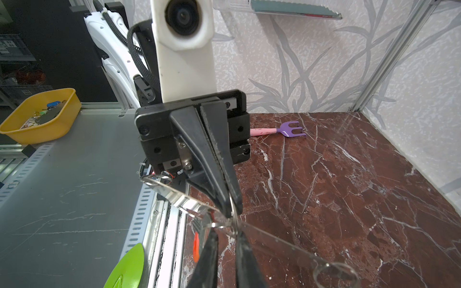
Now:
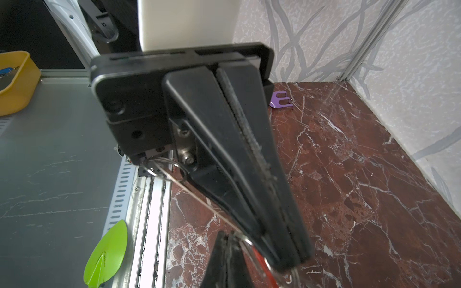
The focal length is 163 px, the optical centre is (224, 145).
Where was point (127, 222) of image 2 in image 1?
[144, 245]
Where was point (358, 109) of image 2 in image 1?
[374, 139]
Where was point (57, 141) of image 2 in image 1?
[88, 164]
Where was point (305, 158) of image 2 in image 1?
[321, 187]
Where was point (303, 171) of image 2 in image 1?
[320, 201]
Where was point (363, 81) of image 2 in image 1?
[376, 111]
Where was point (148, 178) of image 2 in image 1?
[165, 203]
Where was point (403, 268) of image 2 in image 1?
out of view
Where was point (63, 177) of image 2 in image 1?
[90, 197]
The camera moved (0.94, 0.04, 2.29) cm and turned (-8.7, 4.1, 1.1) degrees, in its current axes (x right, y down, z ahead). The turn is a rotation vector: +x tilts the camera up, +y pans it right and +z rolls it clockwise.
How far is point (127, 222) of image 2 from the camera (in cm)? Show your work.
Match in image 1: (144, 245)
Lens distortion: small, but non-square pixels can throw off triangulation
Depth by eye ≈ 35.1 cm
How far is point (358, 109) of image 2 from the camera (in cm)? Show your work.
Match in image 1: (374, 139)
Lens distortion: small
With the camera's turn undone = (374, 139) rotated by (8.7, -4.1, -1.1) degrees = (356, 112)
Disparity in y = 112 - 109 = 3 px, too small to triangulate
Depth by eye ≈ 60.0 cm
